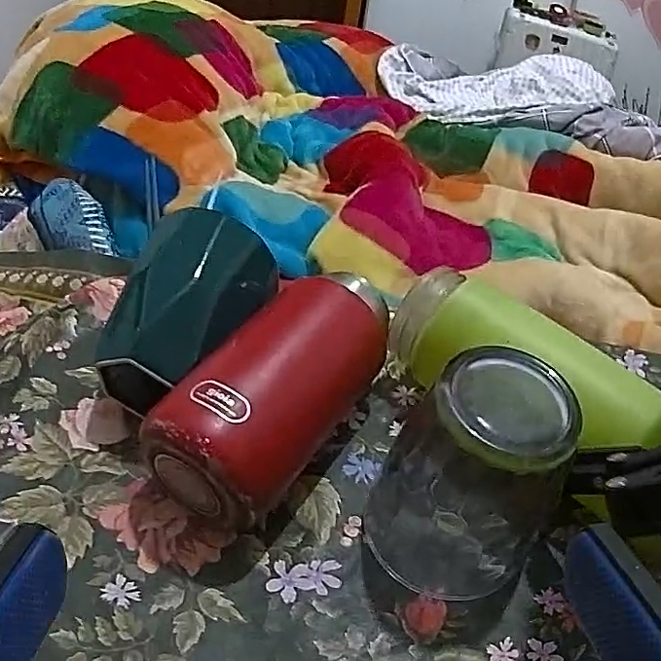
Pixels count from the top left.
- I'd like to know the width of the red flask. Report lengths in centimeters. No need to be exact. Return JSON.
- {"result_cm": 6}
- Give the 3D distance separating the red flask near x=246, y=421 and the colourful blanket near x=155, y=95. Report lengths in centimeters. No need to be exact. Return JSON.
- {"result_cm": 54}
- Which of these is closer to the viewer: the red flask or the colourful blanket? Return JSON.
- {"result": "red flask"}
